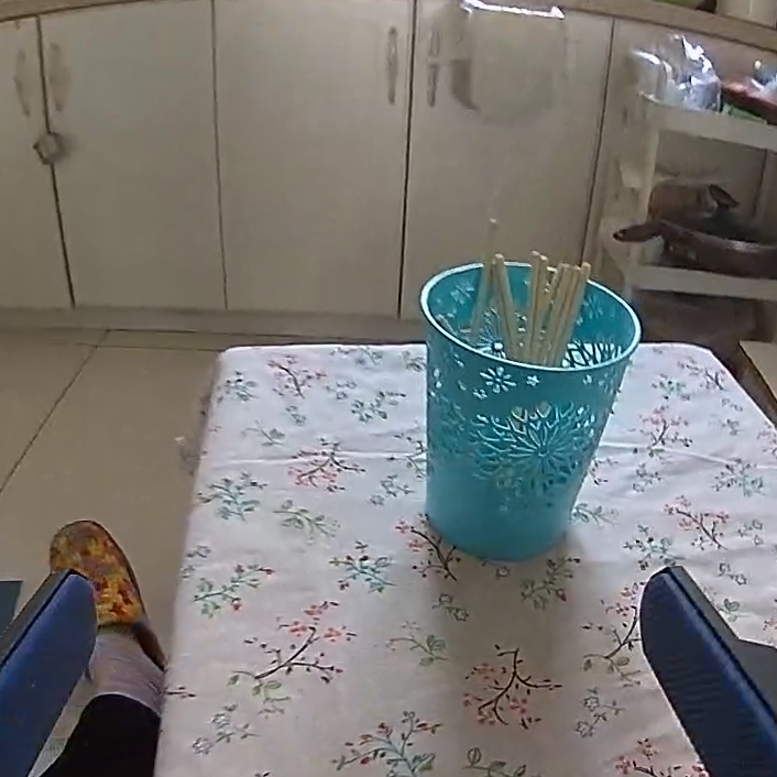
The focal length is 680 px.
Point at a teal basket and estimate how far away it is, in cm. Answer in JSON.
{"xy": [512, 429], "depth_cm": 35.8}
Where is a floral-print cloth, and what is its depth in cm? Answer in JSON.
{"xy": [420, 747], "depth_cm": 31.0}
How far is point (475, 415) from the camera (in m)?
0.365
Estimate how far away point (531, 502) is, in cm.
39.2
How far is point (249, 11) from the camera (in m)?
1.095
